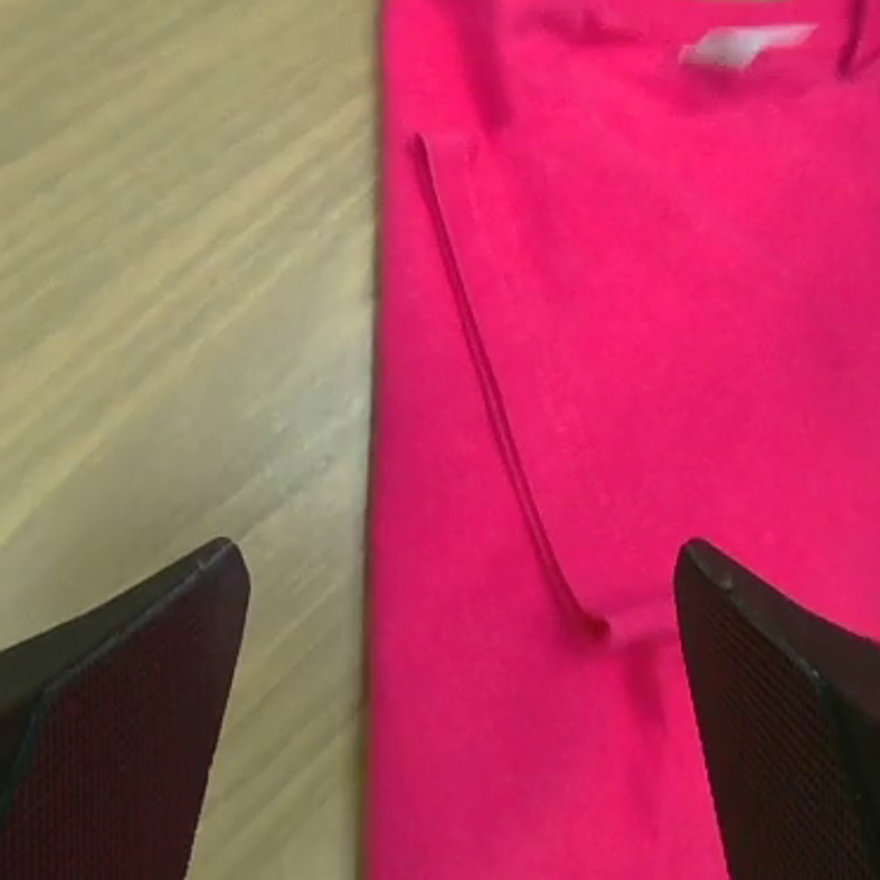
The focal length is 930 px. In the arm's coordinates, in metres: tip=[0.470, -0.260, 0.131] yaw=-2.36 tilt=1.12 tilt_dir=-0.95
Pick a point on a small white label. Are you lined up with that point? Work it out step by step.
Small white label: pixel (732, 48)
Spot straight below the gripper: (342, 595)
Offset right in the image ≈ 0.122 m
Offset up in the image ≈ 0.184 m
Image right, in the arm's axes = (cos(yaw), sin(yaw)) = (cos(-2.36), sin(-2.36)) = (-0.710, -0.704)
Image up, in the arm's axes = (-sin(yaw), cos(yaw)) = (0.704, -0.710)
Move = offset right × image right + offset up × image up = 0.122 × (-0.710, -0.704) + 0.184 × (0.704, -0.710) = (0.043, -0.217) m
Target = tip + move = (0.470, -0.260) + (0.043, -0.217) = (0.513, -0.477) m
Length of the move = √(0.043² + (-0.217)²) = 0.221 m
Lined up (within 0.02 m)? 0.221 ≥ 0.02, so no
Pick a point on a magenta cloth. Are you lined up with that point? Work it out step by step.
Magenta cloth: pixel (701, 301)
Spot straight below the gripper: (342, 595)
Offset right in the image ≈ 0.110 m
Offset up in the image ≈ 0.095 m
Image right, in the arm's axes = (cos(yaw), sin(yaw)) = (cos(-2.36), sin(-2.36)) = (-0.710, -0.704)
Image up, in the arm's axes = (-sin(yaw), cos(yaw)) = (0.704, -0.710)
Move = offset right × image right + offset up × image up = 0.110 × (-0.710, -0.704) + 0.095 × (0.704, -0.710) = (-0.011, -0.145) m
Target = tip + move = (0.470, -0.260) + (-0.011, -0.145) = (0.459, -0.405) m
Length of the move = √((-0.011)² + (-0.145)²) = 0.145 m
Lined up (within 0.02 m)? 0.145 ≥ 0.02, so no
